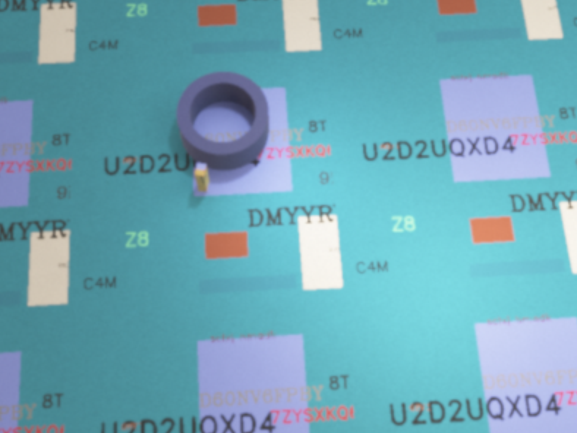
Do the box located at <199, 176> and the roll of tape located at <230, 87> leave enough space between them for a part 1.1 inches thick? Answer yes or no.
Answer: No
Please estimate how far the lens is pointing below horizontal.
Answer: About 70 deg
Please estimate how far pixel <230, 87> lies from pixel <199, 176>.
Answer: About 4.8 inches
